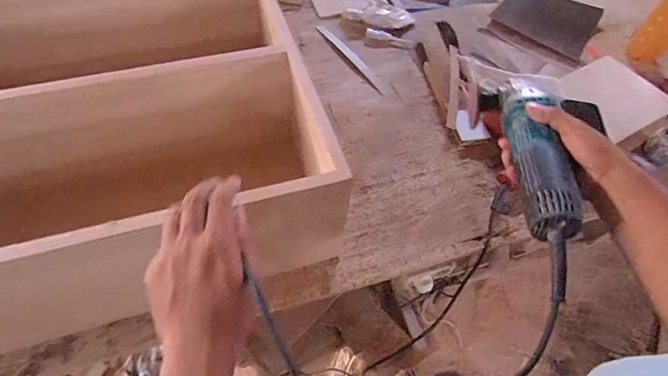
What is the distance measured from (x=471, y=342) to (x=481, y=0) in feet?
3.722

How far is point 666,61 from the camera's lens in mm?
1057

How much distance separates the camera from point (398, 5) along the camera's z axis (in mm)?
1117

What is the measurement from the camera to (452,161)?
833mm

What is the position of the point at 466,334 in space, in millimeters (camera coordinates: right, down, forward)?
(465, 514, 1377)

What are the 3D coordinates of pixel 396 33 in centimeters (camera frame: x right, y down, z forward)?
(16.9, -41.7, 105.8)

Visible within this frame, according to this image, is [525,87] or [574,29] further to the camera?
[574,29]

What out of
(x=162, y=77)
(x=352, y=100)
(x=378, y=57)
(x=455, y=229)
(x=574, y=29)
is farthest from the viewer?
(x=574, y=29)

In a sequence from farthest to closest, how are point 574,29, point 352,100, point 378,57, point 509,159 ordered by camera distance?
point 574,29
point 378,57
point 352,100
point 509,159

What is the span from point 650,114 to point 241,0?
1.004 meters

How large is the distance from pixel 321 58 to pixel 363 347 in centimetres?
71.6

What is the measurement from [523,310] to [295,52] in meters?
1.166

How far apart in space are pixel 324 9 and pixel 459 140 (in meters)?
0.543

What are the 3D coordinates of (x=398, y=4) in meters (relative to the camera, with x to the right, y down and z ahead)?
(0.183, -0.525, 1.119)

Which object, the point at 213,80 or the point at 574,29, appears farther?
the point at 574,29

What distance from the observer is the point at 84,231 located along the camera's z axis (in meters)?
0.430

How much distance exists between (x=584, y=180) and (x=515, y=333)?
1.071 m

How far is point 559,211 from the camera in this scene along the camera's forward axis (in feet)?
1.338

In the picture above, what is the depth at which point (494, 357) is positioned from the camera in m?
1.356

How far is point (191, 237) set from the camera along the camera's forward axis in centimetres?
31.8

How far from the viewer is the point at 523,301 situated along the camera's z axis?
4.284 feet

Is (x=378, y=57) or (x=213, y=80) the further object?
(x=378, y=57)

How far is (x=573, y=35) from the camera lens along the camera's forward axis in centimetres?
113.2
